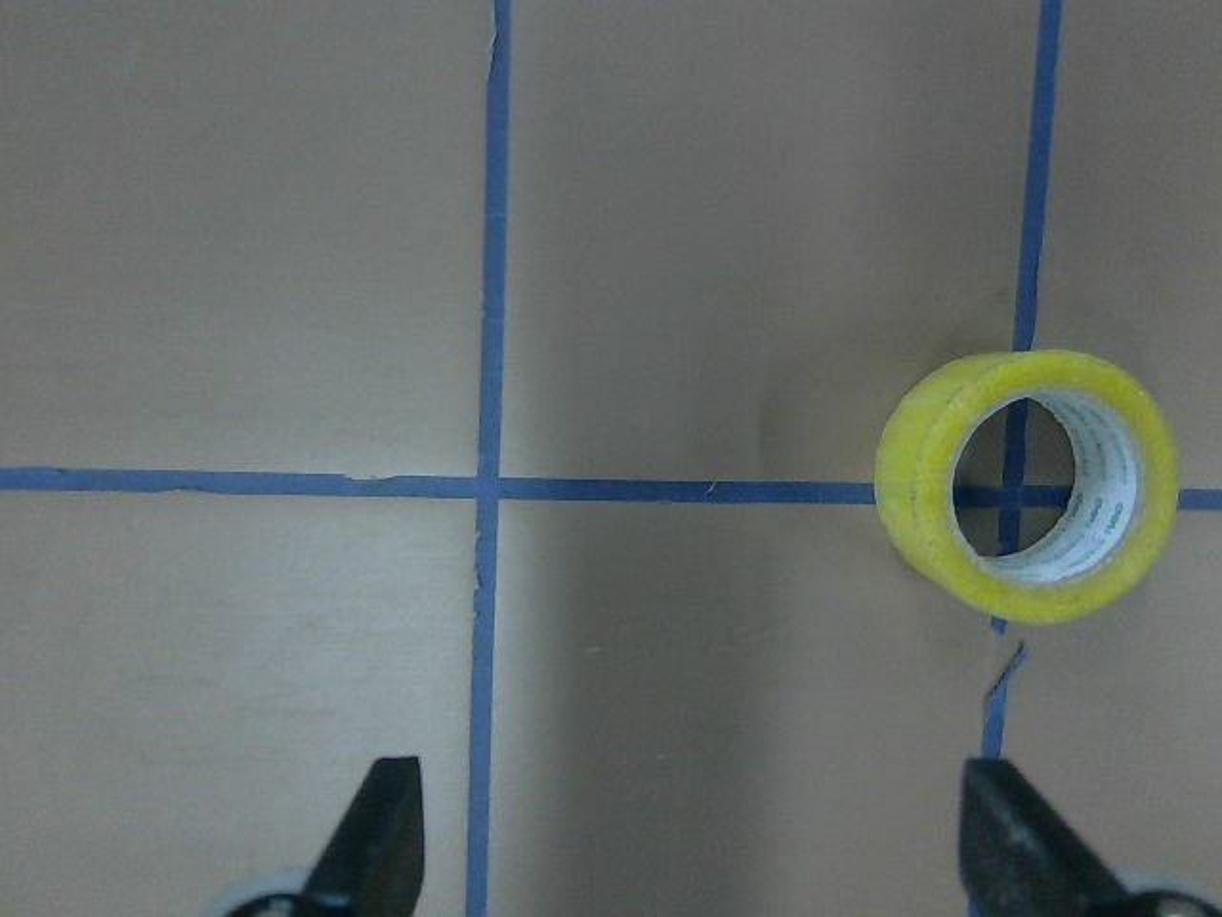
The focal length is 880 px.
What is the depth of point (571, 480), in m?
0.376
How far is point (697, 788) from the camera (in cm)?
39.1
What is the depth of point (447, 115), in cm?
36.1
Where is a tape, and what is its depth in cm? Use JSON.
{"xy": [1110, 535], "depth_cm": 34.3}
